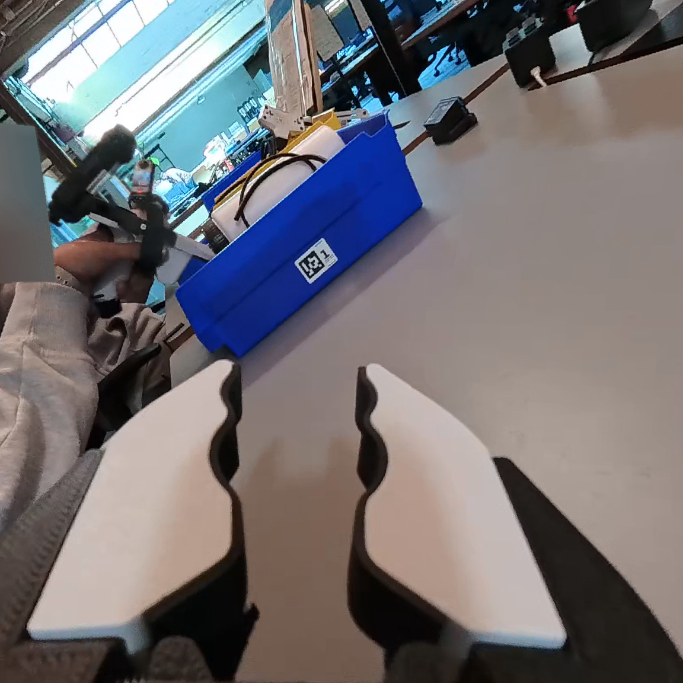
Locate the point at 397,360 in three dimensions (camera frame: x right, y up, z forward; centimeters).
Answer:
(3.8, -1.7, 33.7)

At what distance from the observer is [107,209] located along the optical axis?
509 millimetres

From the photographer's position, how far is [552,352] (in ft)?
0.848

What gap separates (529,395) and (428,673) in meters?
0.205

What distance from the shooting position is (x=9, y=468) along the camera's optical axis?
34.7 cm

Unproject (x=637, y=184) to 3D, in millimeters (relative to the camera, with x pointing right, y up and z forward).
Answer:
(188, 96, 340)

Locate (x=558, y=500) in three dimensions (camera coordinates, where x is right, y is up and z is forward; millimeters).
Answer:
(84, -64, 189)

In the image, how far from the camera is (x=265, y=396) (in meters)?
0.413

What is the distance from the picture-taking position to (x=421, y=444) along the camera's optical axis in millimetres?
97

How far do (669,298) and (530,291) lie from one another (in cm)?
7.9

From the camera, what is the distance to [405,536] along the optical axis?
2.96 inches

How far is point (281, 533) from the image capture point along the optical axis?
262 millimetres

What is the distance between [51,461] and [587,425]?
1.330ft

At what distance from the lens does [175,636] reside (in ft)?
0.200

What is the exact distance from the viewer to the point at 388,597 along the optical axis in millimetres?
67
